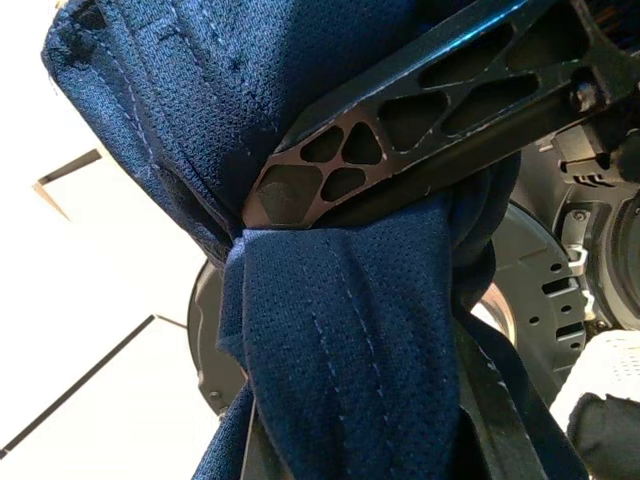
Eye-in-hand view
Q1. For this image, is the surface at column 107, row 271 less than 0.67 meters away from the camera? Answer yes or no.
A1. no

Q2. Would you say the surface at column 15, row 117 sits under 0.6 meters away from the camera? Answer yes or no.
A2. no

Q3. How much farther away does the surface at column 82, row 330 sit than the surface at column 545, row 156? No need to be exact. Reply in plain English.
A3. The surface at column 82, row 330 is 1.12 meters farther back.

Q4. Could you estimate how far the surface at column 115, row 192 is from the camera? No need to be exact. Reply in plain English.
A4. It's about 0.93 meters away.

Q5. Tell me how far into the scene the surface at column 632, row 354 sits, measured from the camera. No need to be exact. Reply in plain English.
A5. It's 0.40 meters away.

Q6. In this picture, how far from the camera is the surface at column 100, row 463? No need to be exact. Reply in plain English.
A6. I'd say 1.07 meters.

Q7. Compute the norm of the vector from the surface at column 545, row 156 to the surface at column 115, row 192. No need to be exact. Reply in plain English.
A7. Close to 0.89 meters.

